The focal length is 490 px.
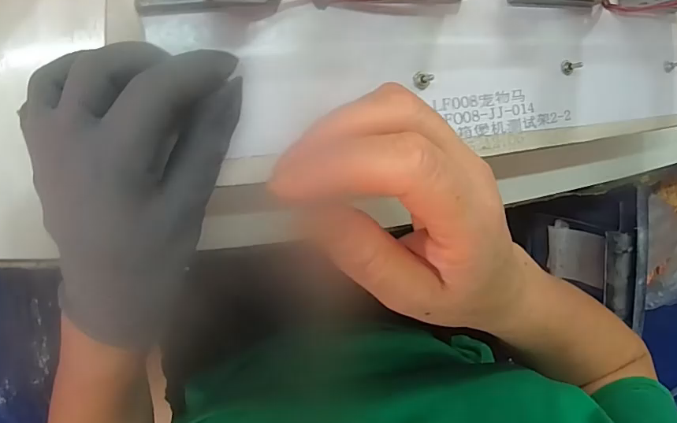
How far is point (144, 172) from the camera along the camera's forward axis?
0.568 feet

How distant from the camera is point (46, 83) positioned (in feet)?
0.557

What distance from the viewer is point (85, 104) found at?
0.167 metres

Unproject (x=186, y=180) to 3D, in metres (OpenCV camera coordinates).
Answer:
(-0.062, -0.011, 0.191)

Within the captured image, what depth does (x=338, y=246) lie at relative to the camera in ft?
0.542

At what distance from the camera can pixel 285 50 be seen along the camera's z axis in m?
0.218

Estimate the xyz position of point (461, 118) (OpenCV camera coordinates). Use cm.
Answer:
(6.5, -4.7, 24.5)

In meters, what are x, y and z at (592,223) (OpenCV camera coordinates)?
(0.314, 0.028, 0.549)

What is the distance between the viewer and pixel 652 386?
0.274 metres

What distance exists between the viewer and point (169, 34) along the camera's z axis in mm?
206

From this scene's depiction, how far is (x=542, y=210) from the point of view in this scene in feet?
2.205

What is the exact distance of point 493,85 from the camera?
24.8 centimetres
